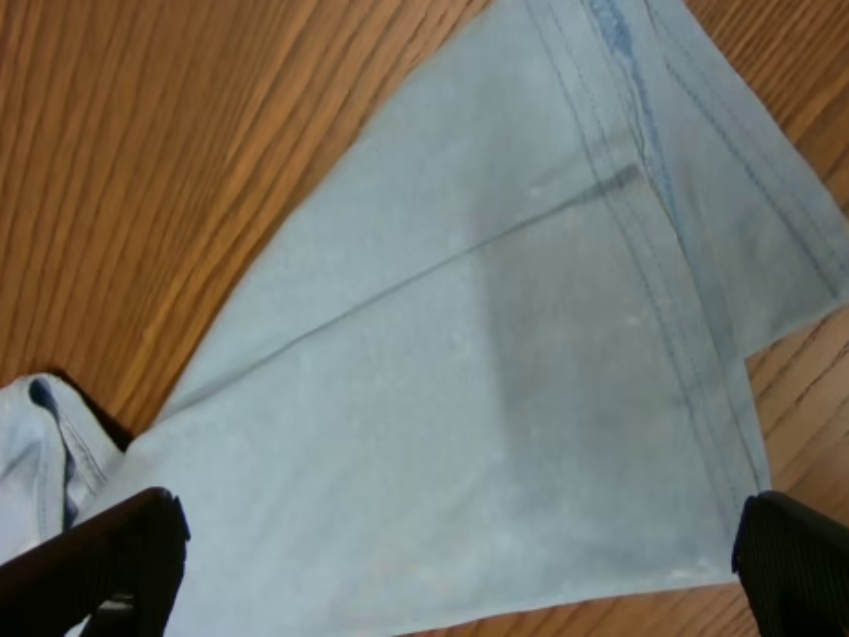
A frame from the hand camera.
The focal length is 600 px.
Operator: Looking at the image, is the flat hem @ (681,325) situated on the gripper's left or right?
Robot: Looks like right.
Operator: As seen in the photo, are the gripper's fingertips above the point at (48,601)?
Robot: Yes.
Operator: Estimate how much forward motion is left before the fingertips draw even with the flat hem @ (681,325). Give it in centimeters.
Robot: 12.0 cm or so.
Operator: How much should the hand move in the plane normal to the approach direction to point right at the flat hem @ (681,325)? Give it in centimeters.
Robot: The gripper should go 7.8 cm to the right and 2.4 cm down.
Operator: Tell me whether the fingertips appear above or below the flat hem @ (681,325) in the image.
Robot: The fingertips appear below the flat hem @ (681,325) in the image.
